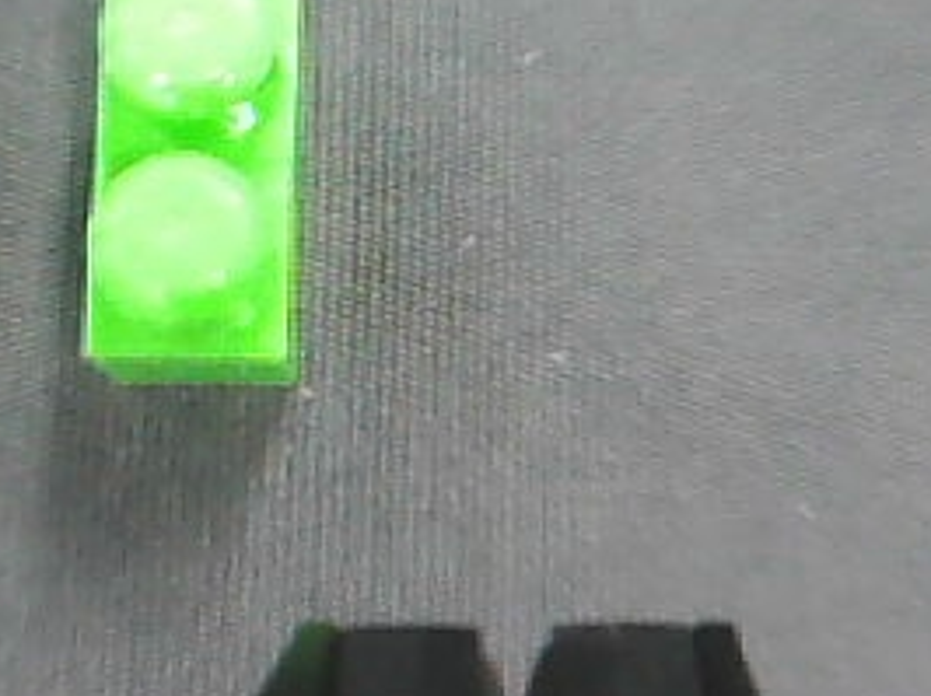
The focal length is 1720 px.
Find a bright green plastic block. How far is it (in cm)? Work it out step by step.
Pixel: (201, 54)
Edges: (95, 166), (301, 170)
Size in the image = sqrt((301 - 95)^2 + (170 - 166)^2) = 206 px
Real size ≈ 3.2 cm
Distance = focal length * real size / size in the image = 1720 * 3.2 / 206 = 26.7 cm
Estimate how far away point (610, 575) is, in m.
0.30
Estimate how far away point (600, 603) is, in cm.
29.6
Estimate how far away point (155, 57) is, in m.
0.26
